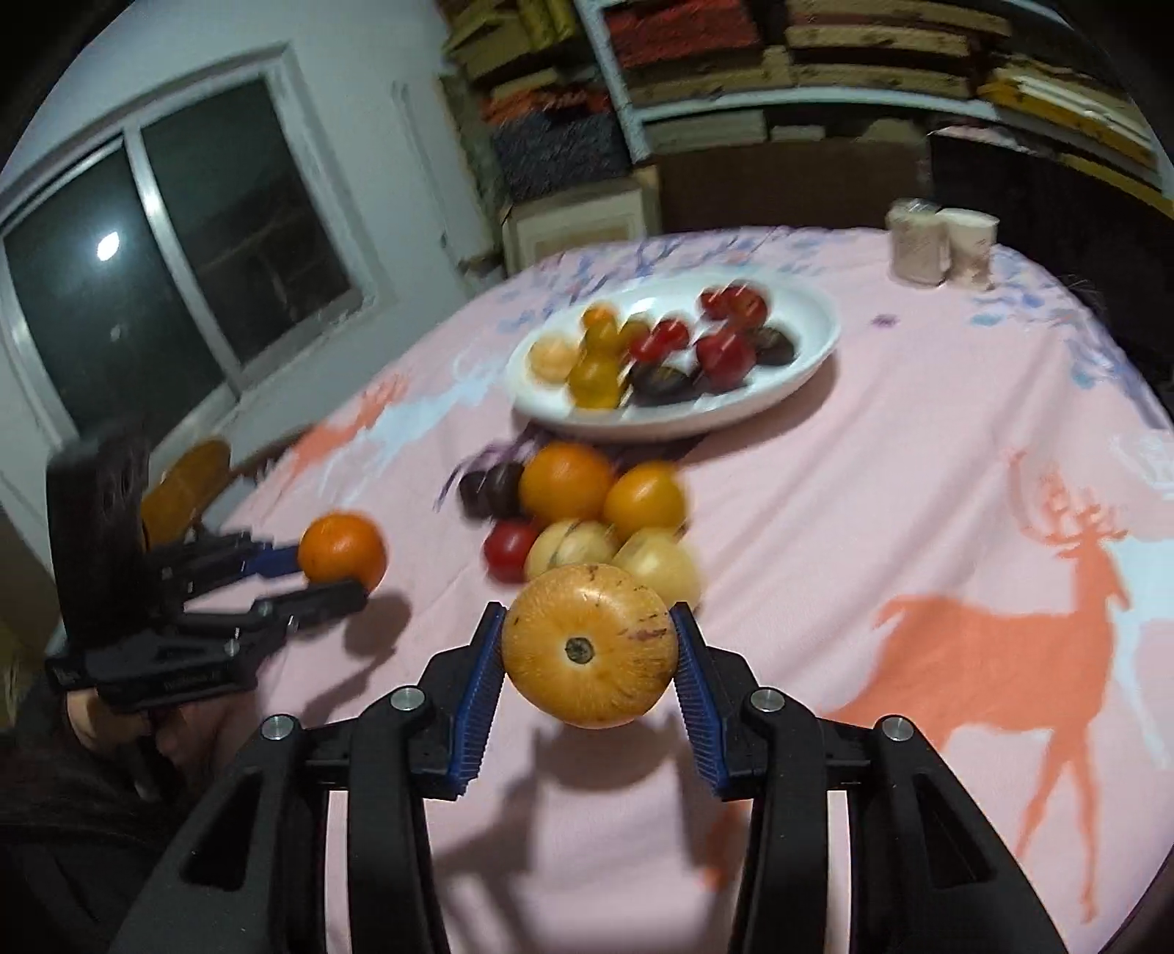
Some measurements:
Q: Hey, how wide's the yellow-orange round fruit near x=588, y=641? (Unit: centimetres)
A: 4.2 centimetres.
